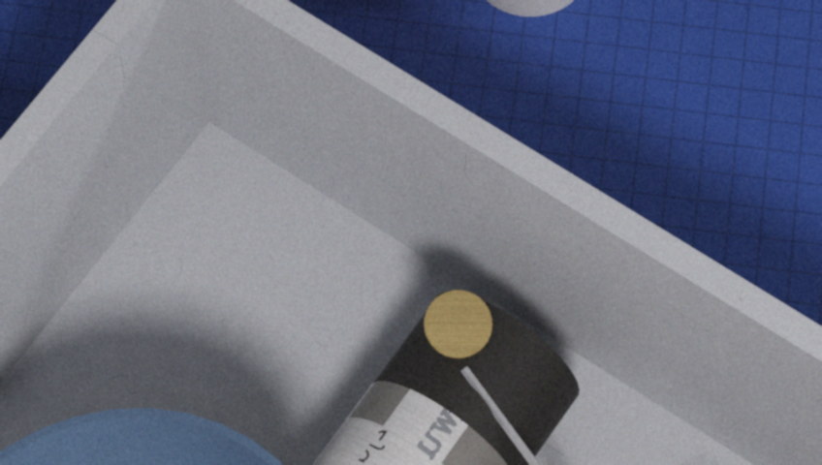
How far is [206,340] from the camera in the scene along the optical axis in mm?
944

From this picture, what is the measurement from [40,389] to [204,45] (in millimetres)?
138

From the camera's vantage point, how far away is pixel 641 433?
36.54 inches

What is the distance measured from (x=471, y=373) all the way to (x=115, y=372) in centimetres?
14.3

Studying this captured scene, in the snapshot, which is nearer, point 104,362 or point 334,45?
point 334,45

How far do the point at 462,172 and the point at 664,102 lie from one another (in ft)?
0.47

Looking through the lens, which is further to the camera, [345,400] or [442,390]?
[345,400]

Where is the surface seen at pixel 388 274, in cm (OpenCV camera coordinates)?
(-0.8, 1.5, 95.4)

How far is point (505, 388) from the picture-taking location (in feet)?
2.87

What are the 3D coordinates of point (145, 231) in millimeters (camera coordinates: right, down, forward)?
(-97, -1, 962)

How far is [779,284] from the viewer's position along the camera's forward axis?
0.95 meters

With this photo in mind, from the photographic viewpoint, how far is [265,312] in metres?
0.95

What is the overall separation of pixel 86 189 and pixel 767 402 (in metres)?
0.24

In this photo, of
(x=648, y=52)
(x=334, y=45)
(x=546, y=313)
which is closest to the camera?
(x=334, y=45)

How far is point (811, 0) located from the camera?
1001 mm

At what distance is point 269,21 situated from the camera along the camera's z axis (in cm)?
86.4

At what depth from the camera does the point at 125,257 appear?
95.8 cm

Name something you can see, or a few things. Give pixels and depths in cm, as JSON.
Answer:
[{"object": "coin", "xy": [458, 324], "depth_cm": 87.6}]
